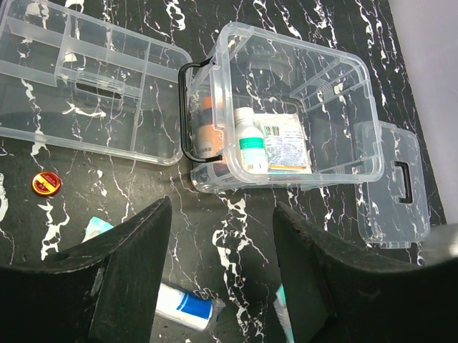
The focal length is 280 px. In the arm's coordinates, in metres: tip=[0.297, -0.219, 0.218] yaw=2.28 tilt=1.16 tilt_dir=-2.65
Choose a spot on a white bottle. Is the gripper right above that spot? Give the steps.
White bottle: at (248, 136)
Where the gripper would land: (143, 225)
Error right in the picture: about 0.113 m
Error up in the picture: about 0.114 m
Picture right, in the arm's axes = (cos(yaw), sin(yaw)) = (cos(2.28), sin(2.28)) = (-0.651, 0.759)
Picture up, in the arm's axes = (-sin(yaw), cos(yaw)) = (-0.759, -0.651)
Move = error right * picture right + error up * picture up = 0.113 * (-0.651, 0.759) + 0.114 * (-0.759, -0.651) = (-0.160, 0.012) m
New position = tip + move = (0.297, -0.219) + (-0.160, 0.012) = (0.137, -0.207) m
Length of the move = sqrt((-0.160)^2 + 0.012^2) = 0.160 m
Lined up (within 0.02 m)? 0.160 >= 0.02, so no
